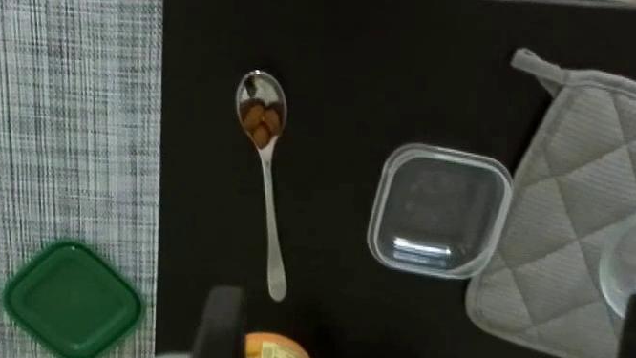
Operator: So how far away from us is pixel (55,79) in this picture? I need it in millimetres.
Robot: Roughly 474 millimetres from the viewpoint.
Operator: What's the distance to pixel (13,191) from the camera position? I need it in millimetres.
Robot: 498 millimetres from the camera.
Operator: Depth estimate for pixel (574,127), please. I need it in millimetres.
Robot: Somewhere near 487 millimetres.
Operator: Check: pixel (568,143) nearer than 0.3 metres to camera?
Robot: Nope.
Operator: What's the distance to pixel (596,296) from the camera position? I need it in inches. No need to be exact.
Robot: Around 21 inches.
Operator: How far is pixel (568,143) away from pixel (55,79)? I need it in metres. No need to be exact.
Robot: Roughly 0.35 metres.
